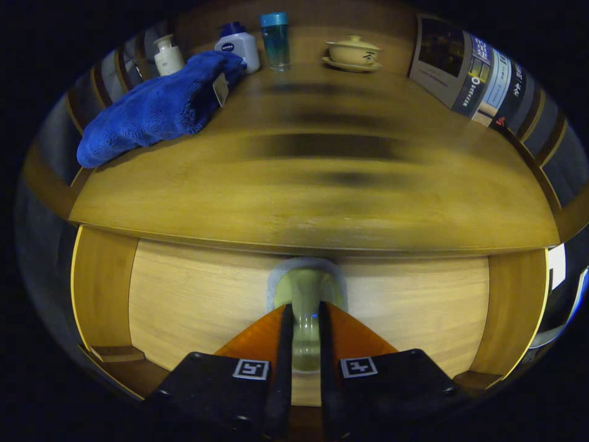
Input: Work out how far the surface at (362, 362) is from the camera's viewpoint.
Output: 5.7 cm
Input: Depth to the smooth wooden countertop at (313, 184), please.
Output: 9.1 cm
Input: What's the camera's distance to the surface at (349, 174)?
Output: 9.2 cm
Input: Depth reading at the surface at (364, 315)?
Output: 16.0 cm
